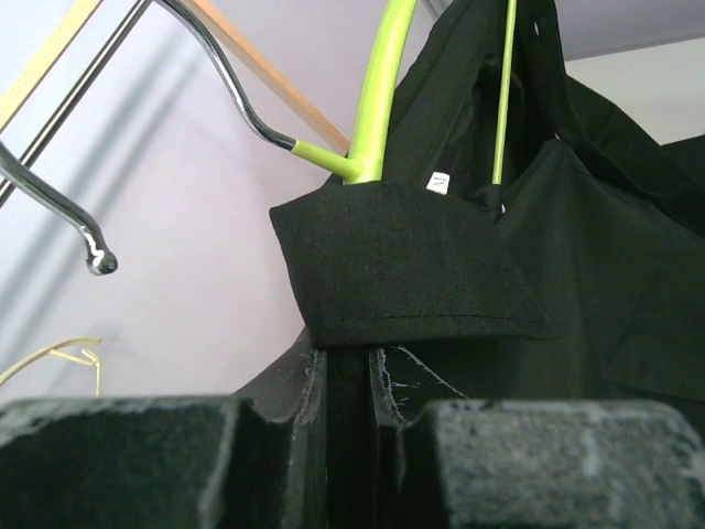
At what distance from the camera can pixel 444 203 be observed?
124 mm

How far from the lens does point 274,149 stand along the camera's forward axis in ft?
2.506

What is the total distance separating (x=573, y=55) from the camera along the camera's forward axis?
81.8 centimetres

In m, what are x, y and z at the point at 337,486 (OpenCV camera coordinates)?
(-0.004, 0.050, 0.096)

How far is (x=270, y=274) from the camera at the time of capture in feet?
2.662

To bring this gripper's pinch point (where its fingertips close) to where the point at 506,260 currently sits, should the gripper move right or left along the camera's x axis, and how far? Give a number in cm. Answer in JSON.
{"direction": "right", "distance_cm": 4.9}

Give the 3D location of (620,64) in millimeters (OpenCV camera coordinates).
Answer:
(447, -339, 715)

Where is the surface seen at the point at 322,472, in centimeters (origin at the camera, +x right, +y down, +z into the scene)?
(-0.7, 4.1, 8.4)

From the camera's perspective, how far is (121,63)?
599 mm

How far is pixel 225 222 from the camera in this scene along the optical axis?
2.421ft

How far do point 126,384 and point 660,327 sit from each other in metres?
0.726

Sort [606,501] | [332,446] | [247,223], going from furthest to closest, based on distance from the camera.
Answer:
1. [247,223]
2. [332,446]
3. [606,501]

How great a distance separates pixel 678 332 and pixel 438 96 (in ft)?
0.738

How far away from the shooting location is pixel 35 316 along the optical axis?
0.599 metres

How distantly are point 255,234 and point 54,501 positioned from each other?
0.766m

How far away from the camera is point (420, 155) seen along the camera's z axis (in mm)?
154

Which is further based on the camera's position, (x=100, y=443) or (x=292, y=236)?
(x=292, y=236)

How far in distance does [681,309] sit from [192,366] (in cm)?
71.0

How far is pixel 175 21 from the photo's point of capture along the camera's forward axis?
62.9 cm

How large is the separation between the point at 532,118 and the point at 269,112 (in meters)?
0.570

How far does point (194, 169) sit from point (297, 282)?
648 mm

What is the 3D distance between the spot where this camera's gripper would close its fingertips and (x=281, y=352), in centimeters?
74.4

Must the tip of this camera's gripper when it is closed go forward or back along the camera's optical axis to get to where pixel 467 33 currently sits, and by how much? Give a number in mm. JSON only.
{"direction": "forward", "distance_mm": 60}

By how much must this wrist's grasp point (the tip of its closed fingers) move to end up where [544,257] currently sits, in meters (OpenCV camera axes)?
(0.101, -0.023, 0.075)

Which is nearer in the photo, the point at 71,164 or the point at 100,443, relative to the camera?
the point at 100,443

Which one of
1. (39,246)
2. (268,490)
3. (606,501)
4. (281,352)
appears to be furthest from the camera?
(281,352)

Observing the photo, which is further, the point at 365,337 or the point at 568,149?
the point at 568,149
